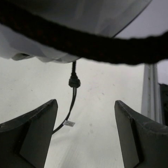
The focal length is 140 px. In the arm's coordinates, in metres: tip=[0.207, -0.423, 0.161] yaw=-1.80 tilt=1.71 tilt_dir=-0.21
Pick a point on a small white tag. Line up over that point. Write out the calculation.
Small white tag: at (69, 123)
Where the gripper would land: (74, 153)
Error right in the image ≈ -0.016 m
Error up in the image ≈ 0.059 m
Image right, in the arm's axes = (cos(yaw), sin(yaw)) = (cos(-1.80), sin(-1.80)) = (-0.227, -0.974)
Image up, in the arm's axes = (-sin(yaw), cos(yaw)) = (0.974, -0.227)
Move = error right × image right + error up × image up = -0.016 × (-0.227, -0.974) + 0.059 × (0.974, -0.227) = (0.061, 0.002) m
Goal = tip + move = (0.207, -0.423) + (0.061, 0.002) = (0.268, -0.421) m
Length of the move = √(0.061² + 0.002²) = 0.061 m
Already lined up (within 0.02 m)? 0.061 ≥ 0.02, so no
